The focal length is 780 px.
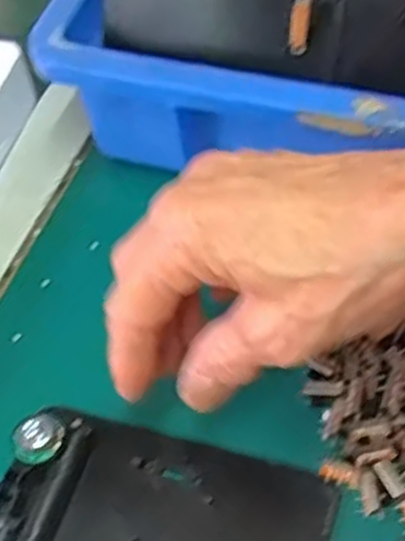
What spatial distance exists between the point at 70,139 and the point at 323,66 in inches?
5.63

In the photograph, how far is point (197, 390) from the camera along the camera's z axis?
27.0 centimetres

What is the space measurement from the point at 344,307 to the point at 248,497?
11.2cm

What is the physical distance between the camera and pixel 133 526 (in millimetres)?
292

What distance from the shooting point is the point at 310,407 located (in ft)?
1.061

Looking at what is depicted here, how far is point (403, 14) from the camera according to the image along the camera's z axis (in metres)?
0.340

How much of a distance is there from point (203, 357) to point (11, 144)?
209 millimetres

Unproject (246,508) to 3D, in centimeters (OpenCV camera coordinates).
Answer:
(1.7, 9.3, 29.4)

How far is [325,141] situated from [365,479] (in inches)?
5.56

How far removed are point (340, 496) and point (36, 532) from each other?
11.9 centimetres

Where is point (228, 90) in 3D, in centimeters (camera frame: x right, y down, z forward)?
(1.1, -7.3, 34.6)

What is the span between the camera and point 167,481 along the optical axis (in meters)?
0.301

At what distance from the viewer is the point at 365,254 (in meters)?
0.211

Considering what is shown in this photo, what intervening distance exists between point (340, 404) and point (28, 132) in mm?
223

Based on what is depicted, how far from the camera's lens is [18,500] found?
29.6 centimetres

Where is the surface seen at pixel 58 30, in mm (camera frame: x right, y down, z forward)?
(-64, -104, 375)

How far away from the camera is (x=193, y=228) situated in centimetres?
22.7

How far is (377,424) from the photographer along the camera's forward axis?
0.999 feet
